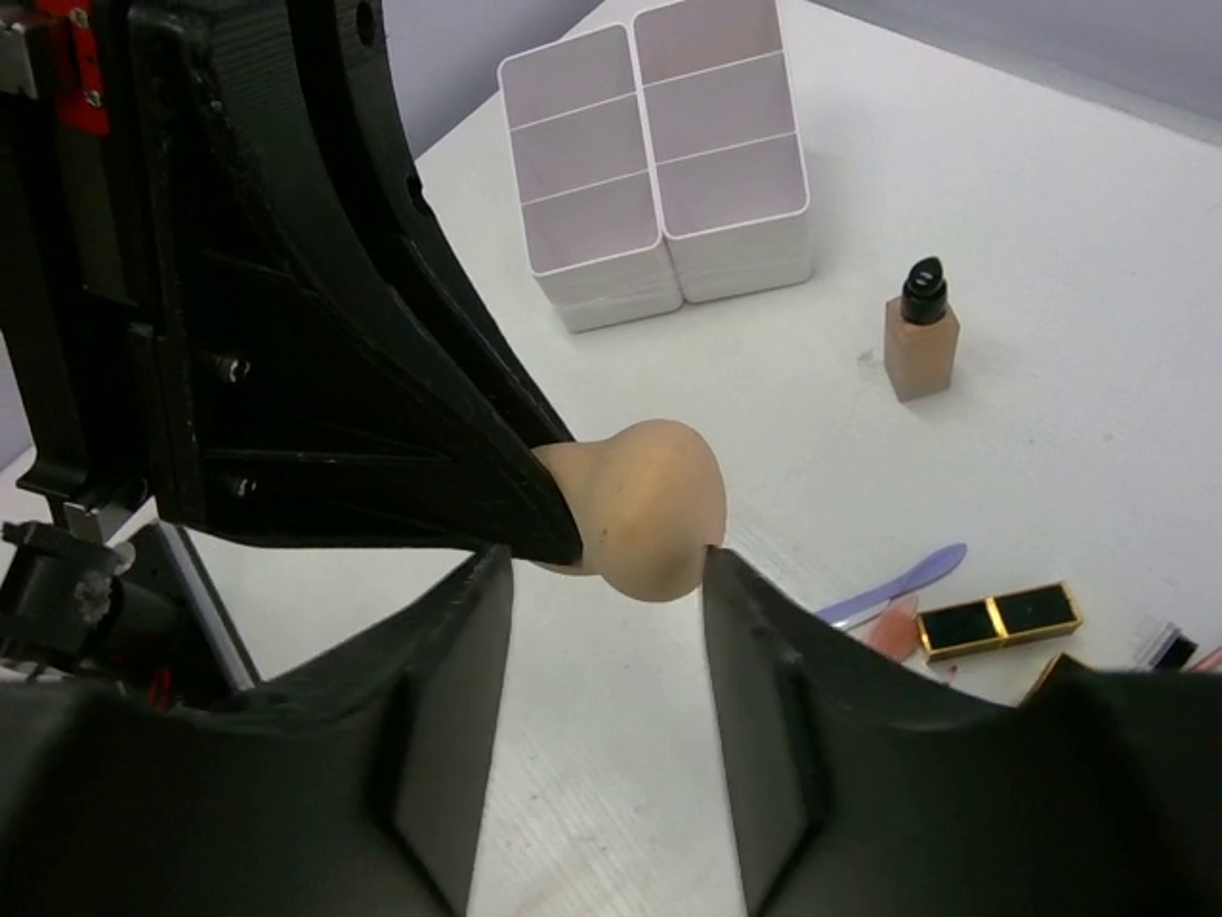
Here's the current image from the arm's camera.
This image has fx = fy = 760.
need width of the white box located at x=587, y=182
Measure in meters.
0.09
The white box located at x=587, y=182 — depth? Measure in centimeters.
54
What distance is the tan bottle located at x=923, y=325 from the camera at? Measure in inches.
16
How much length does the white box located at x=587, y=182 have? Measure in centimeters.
19
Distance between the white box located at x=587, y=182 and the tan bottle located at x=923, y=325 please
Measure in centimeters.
26
